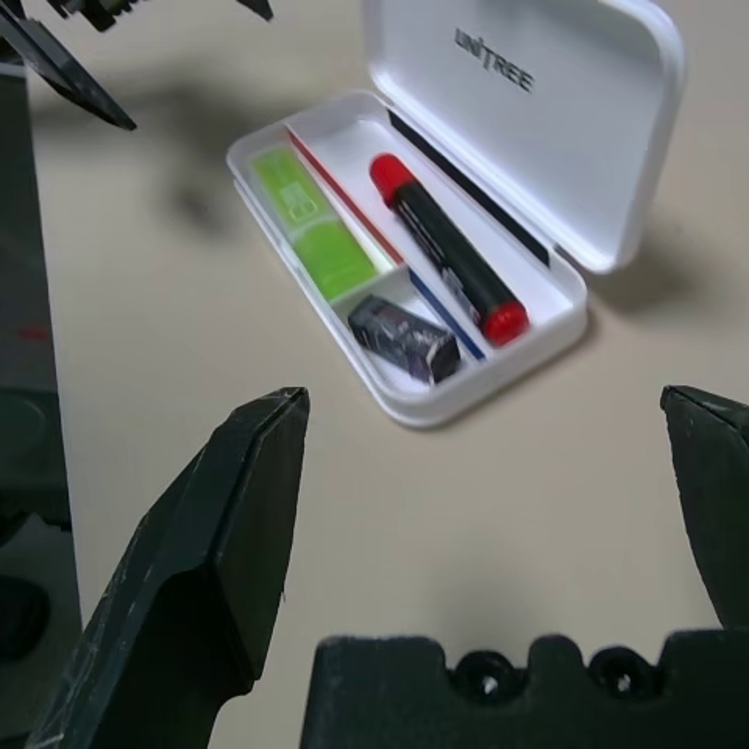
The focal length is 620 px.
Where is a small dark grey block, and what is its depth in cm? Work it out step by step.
Pixel: (403, 337)
Opposite edges: (391, 362), (418, 317)
Span in pixels = sqrt((418 - 391)^2 + (362 - 317)^2) = 52 px
Physical span ≈ 1.9 cm
Depth = focal length * physical span / span in pixels = 620 * 1.9 / 52 = 22.7 cm
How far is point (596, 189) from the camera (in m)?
0.206
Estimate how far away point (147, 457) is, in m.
0.223
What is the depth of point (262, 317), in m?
0.257
